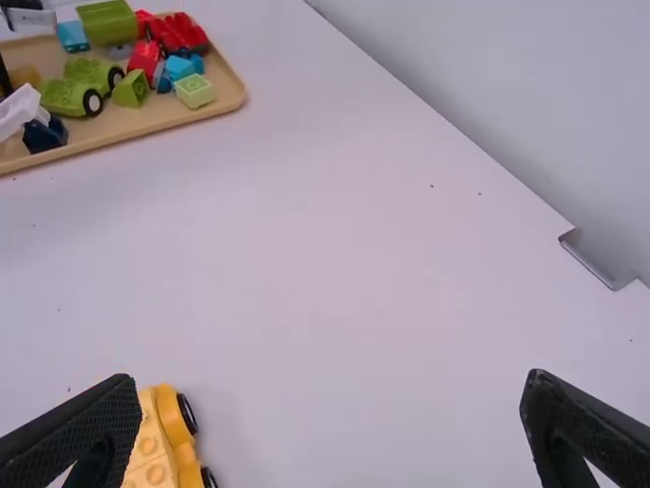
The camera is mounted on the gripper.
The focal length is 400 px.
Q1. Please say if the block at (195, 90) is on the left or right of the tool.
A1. Left

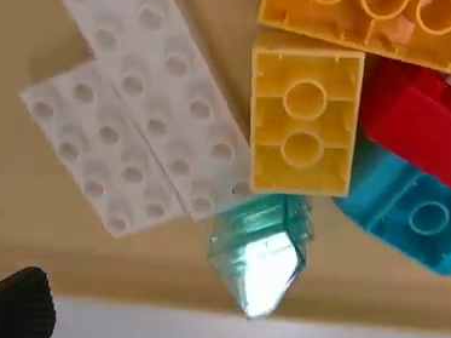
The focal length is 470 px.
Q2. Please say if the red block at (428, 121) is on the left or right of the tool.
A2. Right

